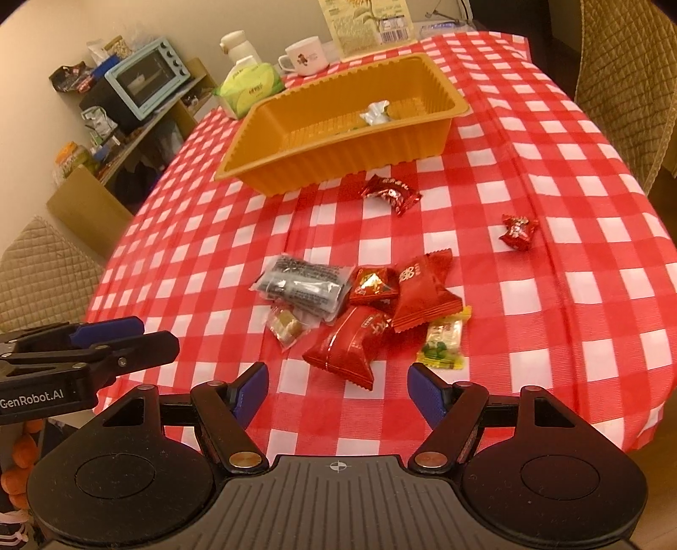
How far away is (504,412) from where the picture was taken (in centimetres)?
7.7

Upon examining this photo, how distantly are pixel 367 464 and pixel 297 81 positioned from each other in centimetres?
77.1

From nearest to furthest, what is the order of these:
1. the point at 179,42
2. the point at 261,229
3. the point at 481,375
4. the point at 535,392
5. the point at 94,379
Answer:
the point at 535,392 < the point at 94,379 < the point at 481,375 < the point at 261,229 < the point at 179,42

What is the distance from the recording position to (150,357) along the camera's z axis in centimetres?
15.0

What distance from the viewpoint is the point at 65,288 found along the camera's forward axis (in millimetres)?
788

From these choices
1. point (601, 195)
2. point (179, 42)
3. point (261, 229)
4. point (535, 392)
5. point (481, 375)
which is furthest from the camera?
point (179, 42)

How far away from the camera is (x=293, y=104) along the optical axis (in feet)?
1.373

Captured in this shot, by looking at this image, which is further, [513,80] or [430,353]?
[513,80]

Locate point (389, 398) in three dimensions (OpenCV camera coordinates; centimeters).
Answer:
(3.5, 7.0, 20.0)

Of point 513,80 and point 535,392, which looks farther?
point 513,80

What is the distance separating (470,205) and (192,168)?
0.532m

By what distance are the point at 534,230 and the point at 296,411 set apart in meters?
0.231

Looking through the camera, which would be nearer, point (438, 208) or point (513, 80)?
point (438, 208)

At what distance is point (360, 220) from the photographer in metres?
0.295

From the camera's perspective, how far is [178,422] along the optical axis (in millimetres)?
80

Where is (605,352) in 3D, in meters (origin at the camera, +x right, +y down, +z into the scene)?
(0.181, 0.040, 0.154)

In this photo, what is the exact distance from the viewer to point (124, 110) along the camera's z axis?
3.047ft

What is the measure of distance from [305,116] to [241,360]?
1.215ft

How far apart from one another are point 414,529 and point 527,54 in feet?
2.639

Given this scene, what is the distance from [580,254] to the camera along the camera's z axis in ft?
0.638

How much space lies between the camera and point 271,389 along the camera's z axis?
0.229m

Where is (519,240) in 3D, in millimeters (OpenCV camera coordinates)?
(136, -39, 207)

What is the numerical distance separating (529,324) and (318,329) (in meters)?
0.159
